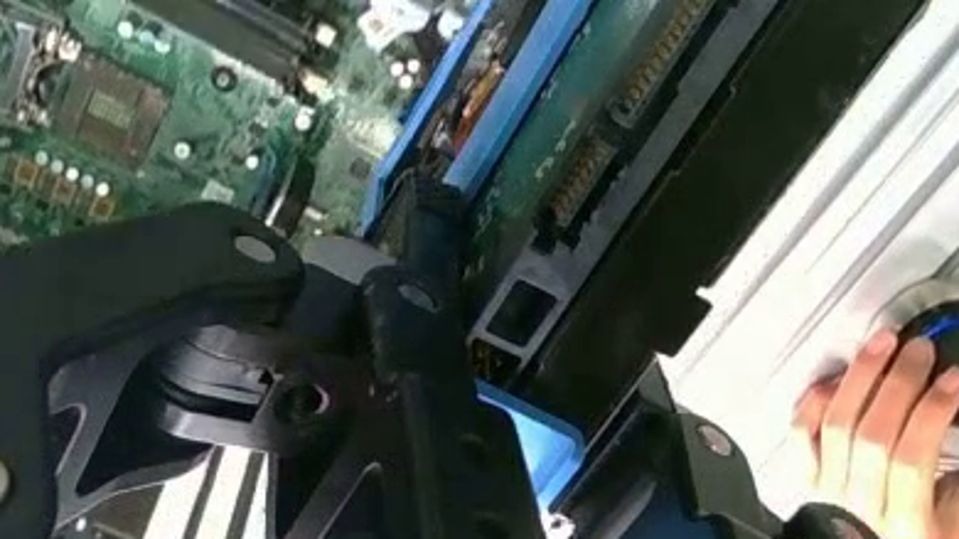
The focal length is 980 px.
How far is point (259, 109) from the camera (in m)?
0.433
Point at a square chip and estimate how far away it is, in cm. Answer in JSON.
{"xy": [111, 107], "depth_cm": 43.2}
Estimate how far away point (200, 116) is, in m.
0.436
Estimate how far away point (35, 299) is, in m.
0.089
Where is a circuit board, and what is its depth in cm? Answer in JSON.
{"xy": [55, 102], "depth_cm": 43.1}
